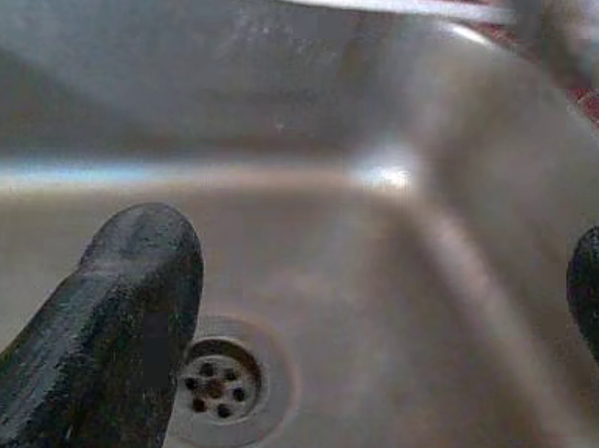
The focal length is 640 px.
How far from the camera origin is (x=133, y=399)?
75mm

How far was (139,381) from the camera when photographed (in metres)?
0.08

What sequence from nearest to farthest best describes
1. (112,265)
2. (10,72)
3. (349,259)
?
(112,265)
(10,72)
(349,259)

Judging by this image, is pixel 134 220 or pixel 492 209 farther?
pixel 492 209

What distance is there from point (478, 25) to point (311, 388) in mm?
237

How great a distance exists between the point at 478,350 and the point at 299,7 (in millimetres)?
229

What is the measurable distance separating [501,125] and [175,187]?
20.8 cm

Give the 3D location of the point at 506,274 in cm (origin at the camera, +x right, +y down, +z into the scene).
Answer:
(13.2, 3.2, 39.1)

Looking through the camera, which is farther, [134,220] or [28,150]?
[28,150]

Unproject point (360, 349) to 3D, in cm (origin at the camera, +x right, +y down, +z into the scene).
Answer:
(3.6, 7.3, 36.7)

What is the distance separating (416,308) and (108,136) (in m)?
0.21

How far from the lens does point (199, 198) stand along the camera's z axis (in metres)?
0.41

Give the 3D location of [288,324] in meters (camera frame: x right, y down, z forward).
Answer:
(-0.005, 0.058, 0.366)

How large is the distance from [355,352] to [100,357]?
0.31 meters

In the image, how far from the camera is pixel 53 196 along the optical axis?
0.37 m

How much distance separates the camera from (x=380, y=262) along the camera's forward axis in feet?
1.37

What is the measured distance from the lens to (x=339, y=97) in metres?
0.40

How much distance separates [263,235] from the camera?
1.327 ft

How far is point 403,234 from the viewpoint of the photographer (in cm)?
43.5

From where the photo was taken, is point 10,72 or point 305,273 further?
point 305,273

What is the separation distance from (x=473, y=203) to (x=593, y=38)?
0.13 metres

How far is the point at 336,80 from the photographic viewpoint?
39.2cm

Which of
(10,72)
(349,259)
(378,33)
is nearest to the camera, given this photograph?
(10,72)
